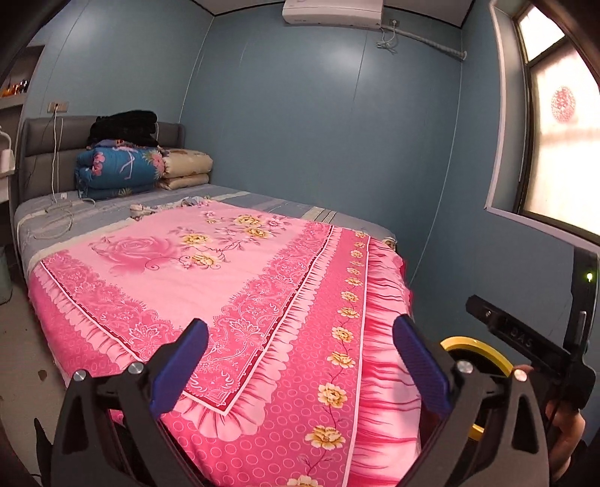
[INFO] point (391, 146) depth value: 1.582 m
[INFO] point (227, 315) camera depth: 0.470 m
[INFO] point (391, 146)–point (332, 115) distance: 0.547 m
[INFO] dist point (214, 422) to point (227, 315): 0.259 m
